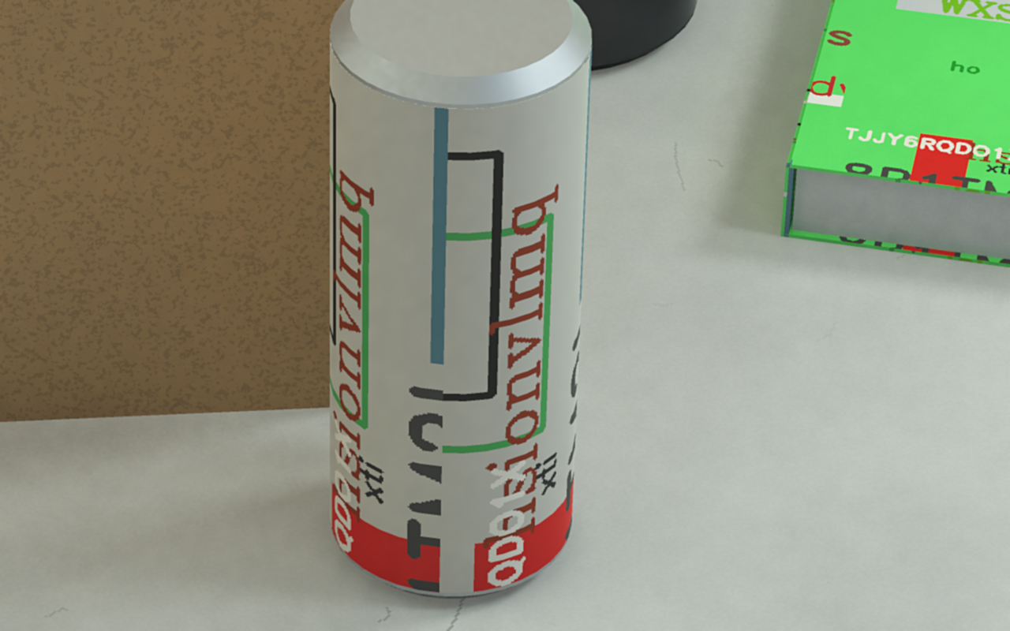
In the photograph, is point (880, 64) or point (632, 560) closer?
point (632, 560)

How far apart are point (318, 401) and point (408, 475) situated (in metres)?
0.080

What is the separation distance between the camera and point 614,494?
94.7cm

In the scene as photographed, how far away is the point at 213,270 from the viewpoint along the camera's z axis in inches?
37.19

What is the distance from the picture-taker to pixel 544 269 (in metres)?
0.869

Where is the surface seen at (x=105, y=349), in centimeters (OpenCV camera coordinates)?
(-9.0, 0.8, 95.4)

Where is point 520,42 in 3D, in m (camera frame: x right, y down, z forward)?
(0.003, -0.055, 0.848)

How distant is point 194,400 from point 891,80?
0.661ft

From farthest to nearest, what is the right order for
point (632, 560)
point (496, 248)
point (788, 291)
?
point (788, 291) > point (632, 560) > point (496, 248)

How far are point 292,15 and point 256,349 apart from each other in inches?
3.50

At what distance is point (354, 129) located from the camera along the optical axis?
85.3 cm

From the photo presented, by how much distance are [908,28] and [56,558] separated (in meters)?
0.276

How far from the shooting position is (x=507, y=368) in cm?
87.8

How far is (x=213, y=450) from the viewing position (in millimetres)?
956

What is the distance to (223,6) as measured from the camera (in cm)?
90.5

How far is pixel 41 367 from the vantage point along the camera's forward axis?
955mm

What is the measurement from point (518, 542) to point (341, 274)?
0.242 feet

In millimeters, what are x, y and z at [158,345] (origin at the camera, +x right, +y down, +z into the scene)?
(-78, 7, 955)

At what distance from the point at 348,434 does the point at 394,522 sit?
0.070 feet

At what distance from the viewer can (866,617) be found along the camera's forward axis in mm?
915

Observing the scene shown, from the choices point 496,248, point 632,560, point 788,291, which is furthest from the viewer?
point 788,291

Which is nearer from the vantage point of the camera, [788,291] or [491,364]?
[491,364]

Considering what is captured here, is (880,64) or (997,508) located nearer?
(997,508)
